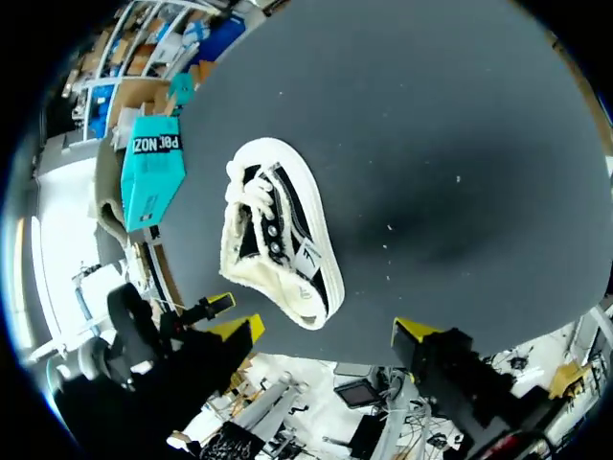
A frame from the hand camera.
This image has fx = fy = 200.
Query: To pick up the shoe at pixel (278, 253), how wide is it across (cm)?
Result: 13.1
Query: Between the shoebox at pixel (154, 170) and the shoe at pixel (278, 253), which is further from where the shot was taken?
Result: shoebox
